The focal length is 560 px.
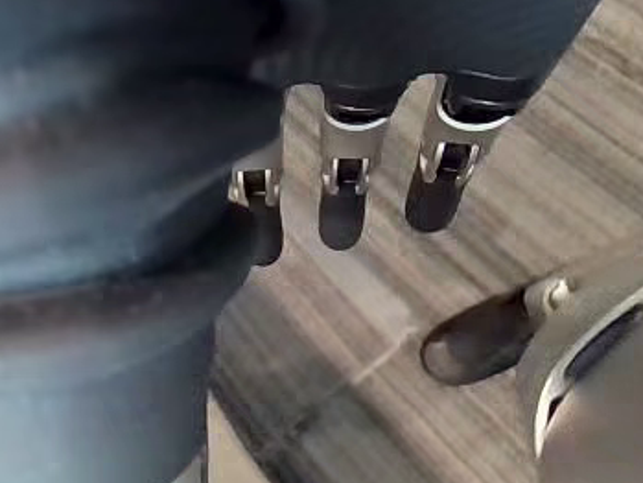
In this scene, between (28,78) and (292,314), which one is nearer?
(28,78)

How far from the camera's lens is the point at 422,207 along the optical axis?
0.187 meters

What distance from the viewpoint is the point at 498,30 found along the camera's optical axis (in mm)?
82

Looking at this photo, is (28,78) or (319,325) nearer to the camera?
(28,78)

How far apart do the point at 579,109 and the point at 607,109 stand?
0.079ft

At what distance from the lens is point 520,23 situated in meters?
0.082

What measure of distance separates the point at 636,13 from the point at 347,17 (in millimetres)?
639

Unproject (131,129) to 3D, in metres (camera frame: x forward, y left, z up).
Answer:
(0.047, 0.016, 0.010)

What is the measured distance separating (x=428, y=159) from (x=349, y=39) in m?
0.091

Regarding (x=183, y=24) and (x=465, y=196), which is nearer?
(x=183, y=24)

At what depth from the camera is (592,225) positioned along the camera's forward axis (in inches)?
22.21

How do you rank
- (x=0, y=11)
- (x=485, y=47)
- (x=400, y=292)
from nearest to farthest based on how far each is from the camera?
(x=0, y=11) < (x=485, y=47) < (x=400, y=292)

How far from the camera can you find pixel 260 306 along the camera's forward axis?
619mm

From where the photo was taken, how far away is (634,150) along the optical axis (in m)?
0.571

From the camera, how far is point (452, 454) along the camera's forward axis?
21.47 inches

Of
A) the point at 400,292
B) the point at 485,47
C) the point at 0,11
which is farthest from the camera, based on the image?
the point at 400,292

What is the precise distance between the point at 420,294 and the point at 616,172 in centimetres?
21.6

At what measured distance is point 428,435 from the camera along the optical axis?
1.817 feet

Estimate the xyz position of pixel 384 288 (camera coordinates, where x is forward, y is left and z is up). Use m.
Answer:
(0.594, -0.066, -0.050)

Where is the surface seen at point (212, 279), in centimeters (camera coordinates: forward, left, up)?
(6.1, 1.2, -0.4)

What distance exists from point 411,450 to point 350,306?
15.7 centimetres

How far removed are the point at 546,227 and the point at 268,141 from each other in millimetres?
556

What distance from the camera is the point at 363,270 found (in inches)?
23.73
